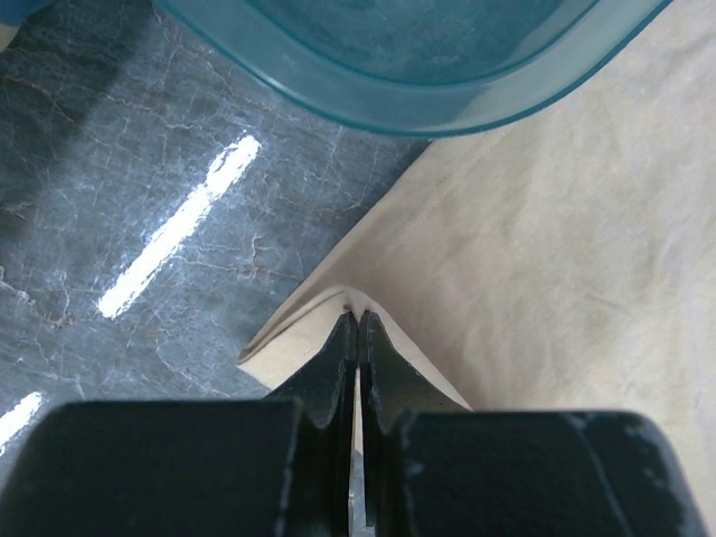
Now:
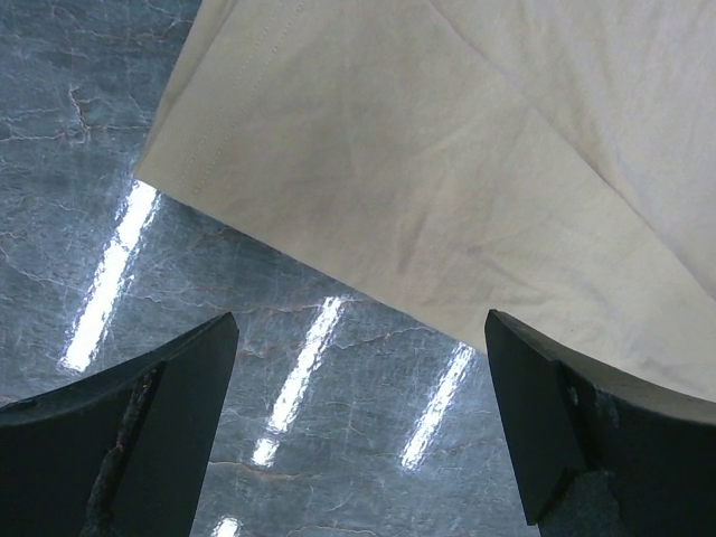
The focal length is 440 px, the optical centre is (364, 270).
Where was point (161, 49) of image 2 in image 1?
[336, 223]
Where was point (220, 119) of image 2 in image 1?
[362, 287]
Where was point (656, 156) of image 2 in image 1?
out of view
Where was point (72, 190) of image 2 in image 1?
[225, 311]
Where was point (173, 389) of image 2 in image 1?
on the gripper
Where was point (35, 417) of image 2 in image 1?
on the gripper
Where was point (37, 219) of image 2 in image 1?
[190, 326]
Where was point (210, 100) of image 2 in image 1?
[360, 271]
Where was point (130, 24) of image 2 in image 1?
[319, 199]
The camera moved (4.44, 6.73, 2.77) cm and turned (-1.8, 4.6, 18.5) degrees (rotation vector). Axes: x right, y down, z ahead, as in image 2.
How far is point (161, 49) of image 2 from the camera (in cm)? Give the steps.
Same point in image 1: (336, 223)
Lens distortion: small
Corrected for the turn = (336, 223) rotated by (1.8, -4.6, -18.5) degrees = (285, 226)
Shift in y = 226 − 49 = 177 px
Pixels from centre = 226 − 270 = -44 px
Depth = (focal length × move down − pixels from centre × move ahead) / shift = (440 × 6.73 − (-44) × 2.77) / 177 = (2961.2 − (-121.88)) / 177 = 3083.08 / 177 = 17.4 cm
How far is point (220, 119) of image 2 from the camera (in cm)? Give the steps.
Same point in image 1: (362, 287)
Lens distortion: small
Corrected for the turn = (362, 287) rotated by (1.8, -4.6, -18.5) degrees = (331, 279)
Shift in y = 279 − 119 = 160 px
Pixels from centre = 279 − 270 = 9 px
Depth = (focal length × move down − pixels from centre × move ahead) / shift = (440 × 6.73 − 9 × 2.77) / 160 = (2961.2 − 24.93) / 160 = 2936.27 / 160 = 18.4 cm
